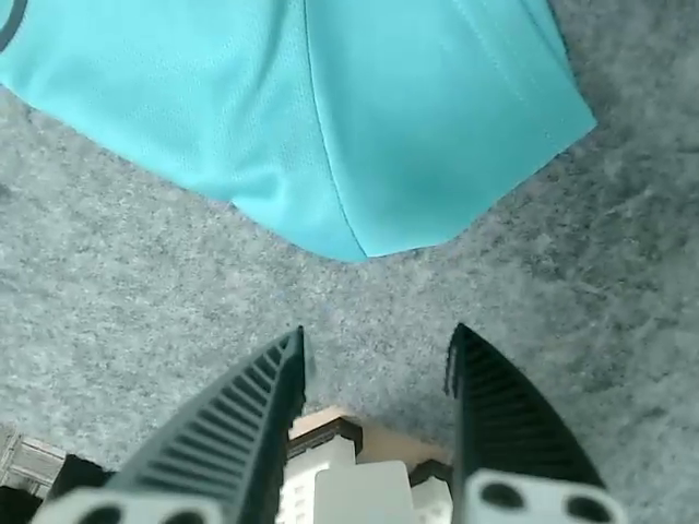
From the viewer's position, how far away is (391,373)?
221 mm

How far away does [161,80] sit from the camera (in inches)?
6.14

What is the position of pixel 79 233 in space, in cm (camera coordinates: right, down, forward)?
(-10.4, -1.2, 19.2)

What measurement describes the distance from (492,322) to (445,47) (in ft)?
0.374

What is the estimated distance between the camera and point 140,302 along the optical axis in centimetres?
20.5

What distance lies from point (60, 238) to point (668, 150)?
0.238 metres

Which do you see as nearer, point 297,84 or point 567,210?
point 297,84

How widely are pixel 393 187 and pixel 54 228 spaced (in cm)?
13.2

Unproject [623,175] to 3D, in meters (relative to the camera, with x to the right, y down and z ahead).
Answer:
(0.107, -0.035, 0.192)

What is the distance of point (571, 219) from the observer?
19.8 cm

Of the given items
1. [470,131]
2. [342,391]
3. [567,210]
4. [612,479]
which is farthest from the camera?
[612,479]

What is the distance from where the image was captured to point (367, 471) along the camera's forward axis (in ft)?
0.701

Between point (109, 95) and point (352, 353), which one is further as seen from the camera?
point (352, 353)

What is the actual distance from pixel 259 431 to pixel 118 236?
133mm

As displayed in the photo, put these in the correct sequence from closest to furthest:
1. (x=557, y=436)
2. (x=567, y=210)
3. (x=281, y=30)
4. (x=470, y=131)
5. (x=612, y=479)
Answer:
1. (x=557, y=436)
2. (x=281, y=30)
3. (x=470, y=131)
4. (x=567, y=210)
5. (x=612, y=479)

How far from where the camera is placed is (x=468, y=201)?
0.598 ft

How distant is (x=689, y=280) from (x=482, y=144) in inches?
4.55

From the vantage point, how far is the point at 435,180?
0.582ft

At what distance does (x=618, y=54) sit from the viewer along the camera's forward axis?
0.175m

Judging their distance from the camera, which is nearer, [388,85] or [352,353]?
[388,85]

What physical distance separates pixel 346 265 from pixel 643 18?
5.43 inches

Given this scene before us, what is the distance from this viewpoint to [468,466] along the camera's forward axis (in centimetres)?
8.2

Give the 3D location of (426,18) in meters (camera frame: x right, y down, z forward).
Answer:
(0.026, -0.081, 0.162)
